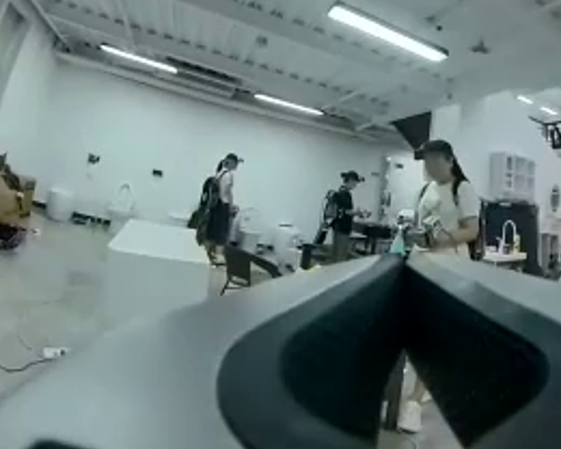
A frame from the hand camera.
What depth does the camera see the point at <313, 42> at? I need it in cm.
313.1 cm.
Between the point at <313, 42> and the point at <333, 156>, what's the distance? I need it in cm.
~231.1 cm
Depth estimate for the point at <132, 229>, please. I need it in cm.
Depth: 328.2 cm.
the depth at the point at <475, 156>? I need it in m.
About 3.492 m.
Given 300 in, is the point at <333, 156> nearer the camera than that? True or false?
True.
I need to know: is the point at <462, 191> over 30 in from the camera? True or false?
True.
